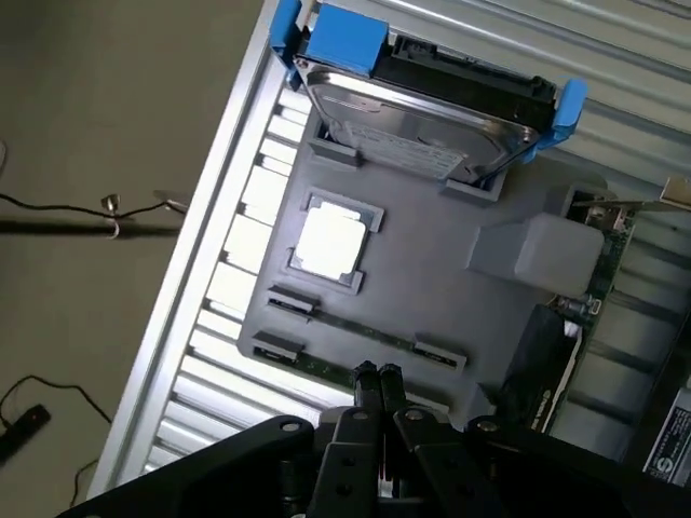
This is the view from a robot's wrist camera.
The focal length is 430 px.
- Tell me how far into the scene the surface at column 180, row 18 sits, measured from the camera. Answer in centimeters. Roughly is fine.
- Around 120 cm
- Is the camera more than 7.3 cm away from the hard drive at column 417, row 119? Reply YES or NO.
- YES
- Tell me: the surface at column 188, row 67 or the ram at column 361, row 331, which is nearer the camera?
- The ram at column 361, row 331
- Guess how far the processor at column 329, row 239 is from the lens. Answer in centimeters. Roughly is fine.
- Around 30 cm
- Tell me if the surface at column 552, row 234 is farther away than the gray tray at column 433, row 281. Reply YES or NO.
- NO
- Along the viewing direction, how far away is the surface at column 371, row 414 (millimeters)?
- Around 113 mm
